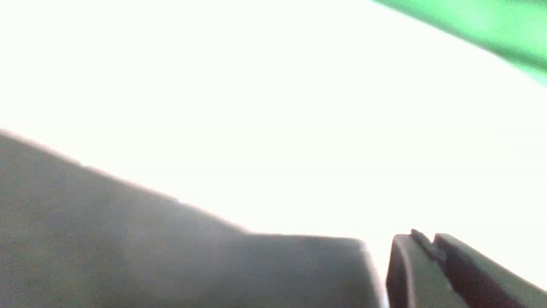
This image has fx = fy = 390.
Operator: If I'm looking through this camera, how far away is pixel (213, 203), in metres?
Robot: 0.156 m
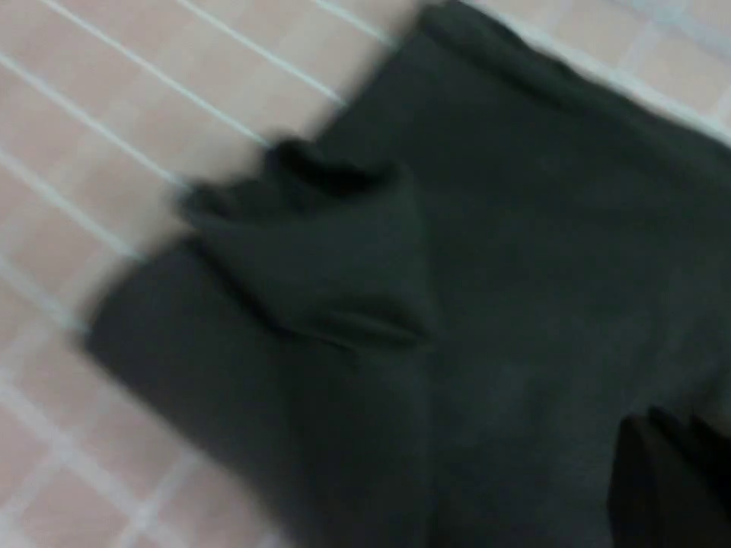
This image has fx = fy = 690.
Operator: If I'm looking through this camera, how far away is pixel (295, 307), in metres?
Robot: 0.283 m
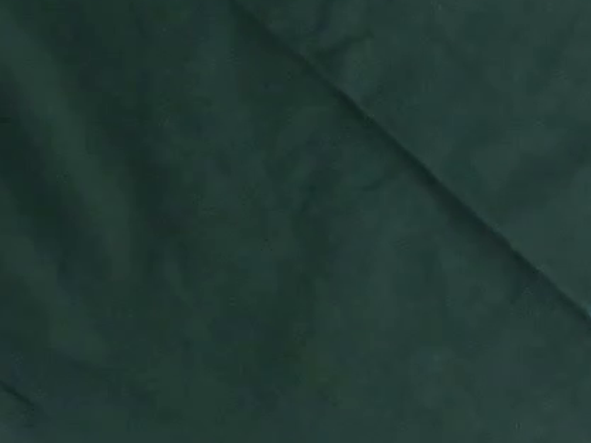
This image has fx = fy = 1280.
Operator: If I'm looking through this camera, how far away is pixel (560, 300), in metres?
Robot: 0.442 m
